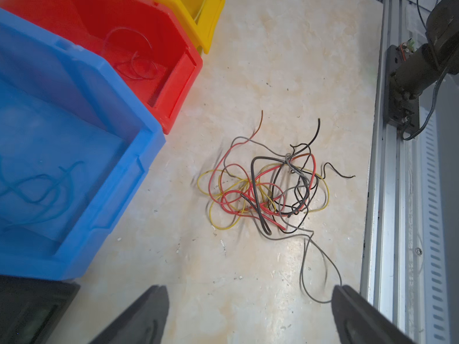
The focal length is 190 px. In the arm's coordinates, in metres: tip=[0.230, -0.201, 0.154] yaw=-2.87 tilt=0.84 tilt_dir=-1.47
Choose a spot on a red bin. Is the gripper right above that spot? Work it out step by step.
Red bin: pixel (128, 28)
Spot straight below the gripper: (221, 271)
Offset right in the image: about -0.132 m
Offset up in the image: about 0.270 m
Image right, in the arm's axes = (cos(yaw), sin(yaw)) = (cos(-2.87), sin(-2.87)) = (-0.963, -0.268)
Image up, in the arm's axes = (-sin(yaw), cos(yaw)) = (0.268, -0.963)
Move = offset right * image right + offset up * image up = -0.132 * (-0.963, -0.268) + 0.270 * (0.268, -0.963) = (0.199, -0.225) m
Target = tip + move = (0.230, -0.201) + (0.199, -0.225) = (0.429, -0.426) m
Length of the move = sqrt(0.199^2 + (-0.225)^2) = 0.300 m
Lined up (within 0.02 m)? 0.300 >= 0.02, so no
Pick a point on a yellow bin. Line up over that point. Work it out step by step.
Yellow bin: pixel (203, 16)
Spot straight below the gripper: (221, 271)
Offset right in the image: about -0.041 m
Offset up in the image: about 0.310 m
Image right, in the arm's axes = (cos(yaw), sin(yaw)) = (cos(-2.87), sin(-2.87)) = (-0.963, -0.268)
Image up, in the arm's axes = (-sin(yaw), cos(yaw)) = (0.268, -0.963)
Move = offset right * image right + offset up * image up = -0.041 * (-0.963, -0.268) + 0.310 * (0.268, -0.963) = (0.123, -0.288) m
Target = tip + move = (0.230, -0.201) + (0.123, -0.288) = (0.353, -0.489) m
Length of the move = sqrt(0.123^2 + (-0.288)^2) = 0.313 m
Lined up already (within 0.02 m)? 0.313 >= 0.02, so no
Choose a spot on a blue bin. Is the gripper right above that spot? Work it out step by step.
Blue bin: pixel (56, 125)
Spot straight below the gripper: (221, 271)
Offset right in the image: about -0.202 m
Offset up in the image: about 0.153 m
Image right, in the arm's axes = (cos(yaw), sin(yaw)) = (cos(-2.87), sin(-2.87)) = (-0.963, -0.268)
Image up, in the arm's axes = (-sin(yaw), cos(yaw)) = (0.268, -0.963)
Move = offset right * image right + offset up * image up = -0.202 * (-0.963, -0.268) + 0.153 * (0.268, -0.963) = (0.236, -0.093) m
Target = tip + move = (0.230, -0.201) + (0.236, -0.093) = (0.466, -0.294) m
Length of the move = sqrt(0.236^2 + (-0.093)^2) = 0.254 m
Lined up (within 0.02 m)? 0.254 >= 0.02, so no
